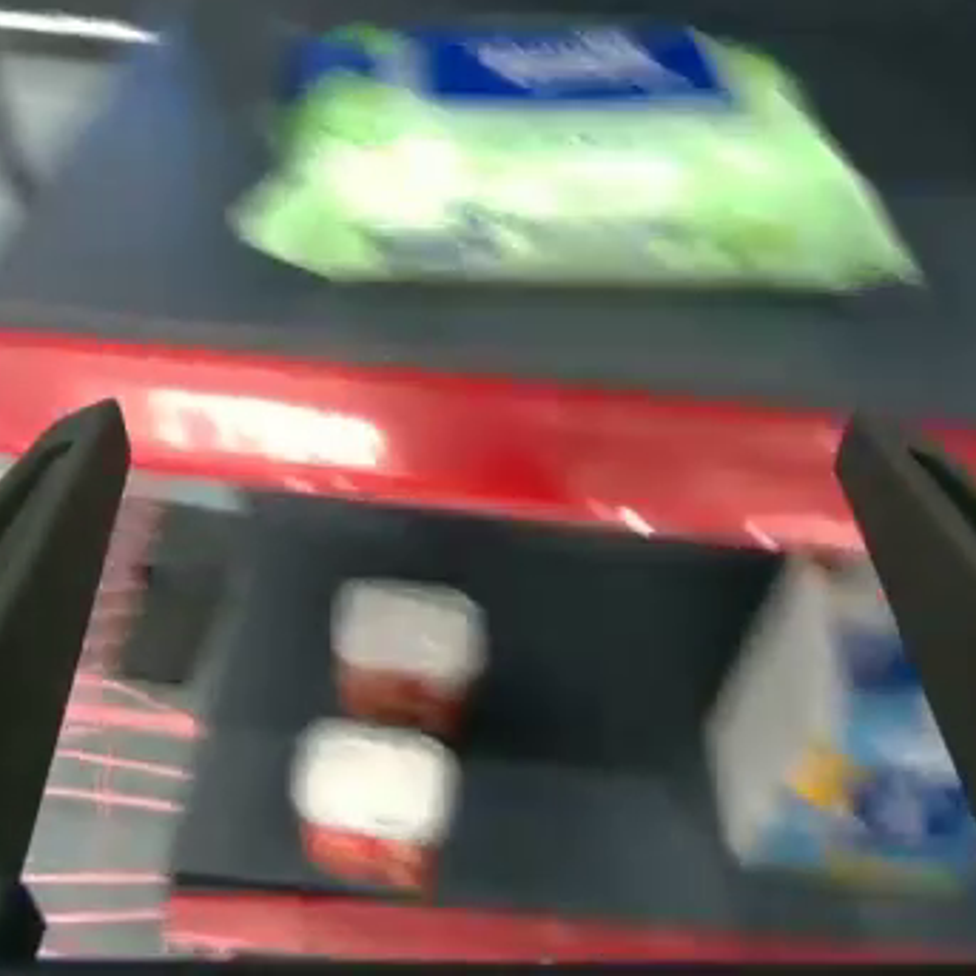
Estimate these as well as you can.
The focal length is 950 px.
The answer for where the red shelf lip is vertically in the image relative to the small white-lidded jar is up.
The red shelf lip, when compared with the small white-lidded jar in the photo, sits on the right.
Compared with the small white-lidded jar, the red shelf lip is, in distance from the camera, closer.
